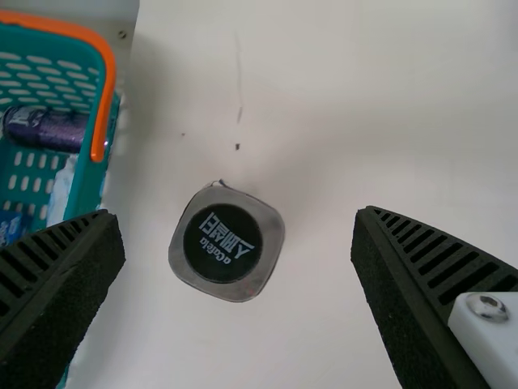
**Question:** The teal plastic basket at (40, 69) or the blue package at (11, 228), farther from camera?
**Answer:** The blue package.

